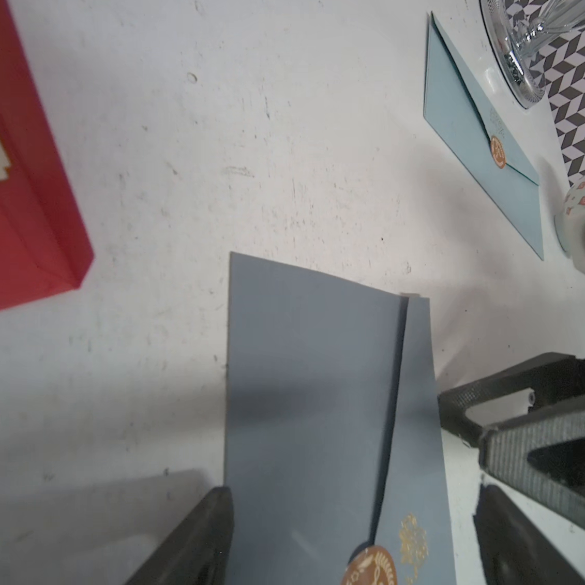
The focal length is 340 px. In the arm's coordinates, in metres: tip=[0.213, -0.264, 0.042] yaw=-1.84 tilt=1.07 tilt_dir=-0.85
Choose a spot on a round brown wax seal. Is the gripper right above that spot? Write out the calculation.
Round brown wax seal: at (372, 566)
Spot straight below the gripper: (280, 484)
Gap right in the picture ≈ 0.044 m
Gap up in the picture ≈ -0.030 m
Picture right, in the arm's axes = (cos(yaw), sin(yaw)) = (cos(-1.84), sin(-1.84)) = (-0.266, -0.964)
Picture up, in the arm's axes = (-sin(yaw), cos(yaw)) = (0.964, -0.266)
Move = gap right · picture right + gap up · picture up = 0.044 · (-0.266, -0.964) + (-0.030) · (0.964, -0.266) = (-0.041, -0.034) m
New position = tip + move = (0.213, -0.264) + (-0.041, -0.034) = (0.172, -0.298) m
Distance to move = √((-0.041)² + (-0.034)²) = 0.053 m
Lined up (within 0.02 m)? 0.053 ≥ 0.02, so no
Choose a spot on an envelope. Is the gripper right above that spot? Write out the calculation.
Envelope: at (461, 116)
Spot straight below the gripper: (280, 484)
Gap right in the picture ≈ 0.160 m
Gap up in the picture ≈ 0.251 m
Picture right, in the arm's axes = (cos(yaw), sin(yaw)) = (cos(-1.84), sin(-1.84)) = (-0.266, -0.964)
Picture up, in the arm's axes = (-sin(yaw), cos(yaw)) = (0.964, -0.266)
Move = gap right · picture right + gap up · picture up = 0.160 · (-0.266, -0.964) + 0.251 · (0.964, -0.266) = (0.199, -0.221) m
New position = tip + move = (0.213, -0.264) + (0.199, -0.221) = (0.412, -0.485) m
Distance to move = √(0.199² + (-0.221)²) = 0.297 m
Lined up (within 0.02 m)? 0.297 ≥ 0.02, so no
